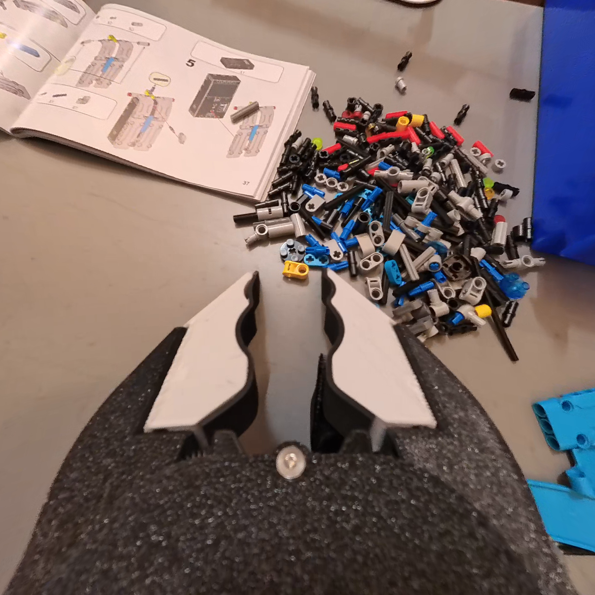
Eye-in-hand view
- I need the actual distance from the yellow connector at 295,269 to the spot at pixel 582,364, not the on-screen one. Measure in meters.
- approximately 0.173 metres
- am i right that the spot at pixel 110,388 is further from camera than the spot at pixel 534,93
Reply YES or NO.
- NO
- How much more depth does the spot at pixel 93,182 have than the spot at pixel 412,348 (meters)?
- approximately 0.089 metres
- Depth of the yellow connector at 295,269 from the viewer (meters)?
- approximately 0.152 metres
